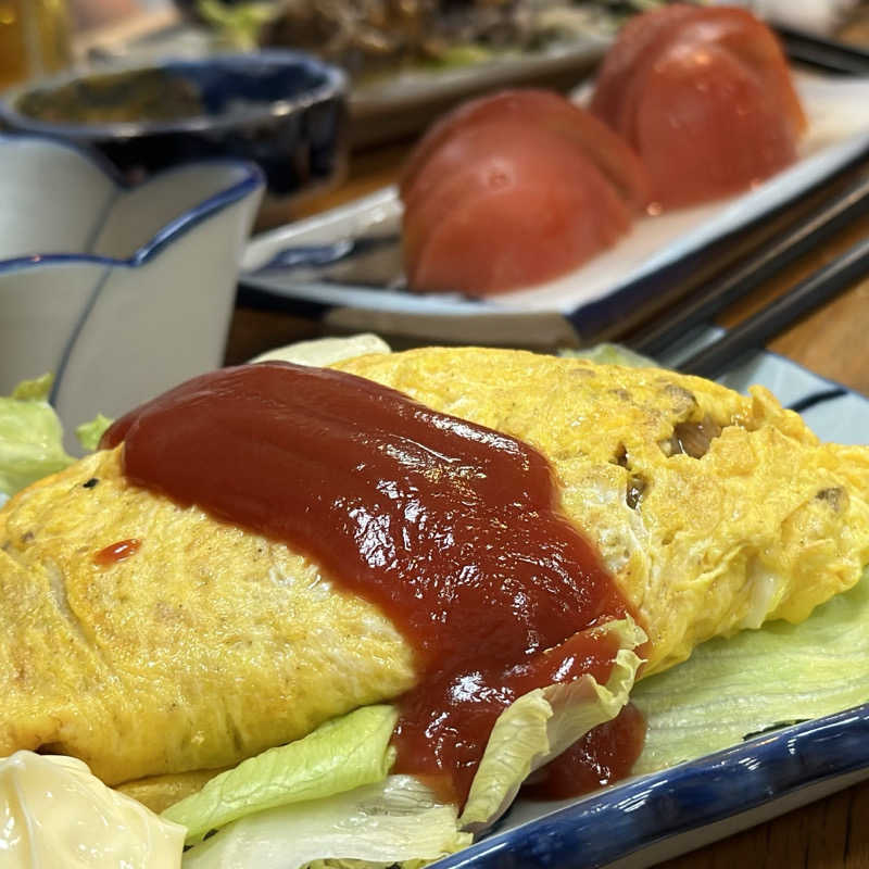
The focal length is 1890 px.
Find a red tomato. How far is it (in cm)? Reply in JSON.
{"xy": [530, 115], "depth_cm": 57.7}
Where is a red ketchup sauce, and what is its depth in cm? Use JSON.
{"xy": [397, 532], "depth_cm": 33.3}
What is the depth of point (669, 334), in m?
0.455
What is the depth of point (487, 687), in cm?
32.7
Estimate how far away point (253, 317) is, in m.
0.544
